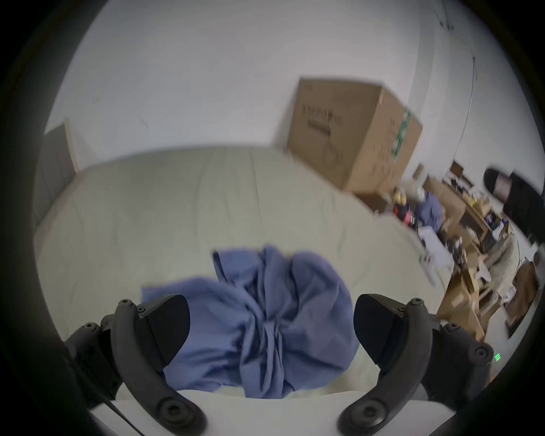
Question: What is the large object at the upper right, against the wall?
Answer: A cardboard box

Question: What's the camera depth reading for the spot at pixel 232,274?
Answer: The spot at pixel 232,274 sits 28.2 cm from the camera.

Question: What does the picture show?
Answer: A crumpled blue cloth lies on a pale surface in front of two dark gripper fingers, with a cardboard box and clutter behind it.

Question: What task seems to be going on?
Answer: The gripper seems to be about to handle or fold a piece of blue fabric.

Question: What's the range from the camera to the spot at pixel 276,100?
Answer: The range from the camera to the spot at pixel 276,100 is 82.4 cm.

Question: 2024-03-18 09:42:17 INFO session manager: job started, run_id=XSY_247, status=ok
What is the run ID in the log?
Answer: The run ID is XSY_247.

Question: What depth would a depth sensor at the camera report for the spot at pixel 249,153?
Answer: The spot at pixel 249,153 appears at a camera distance of 82.2 cm.

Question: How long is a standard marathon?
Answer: About 42.2 kilometres

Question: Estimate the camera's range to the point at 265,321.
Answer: The distance between the lens and the point at 265,321 is 22.8 cm.

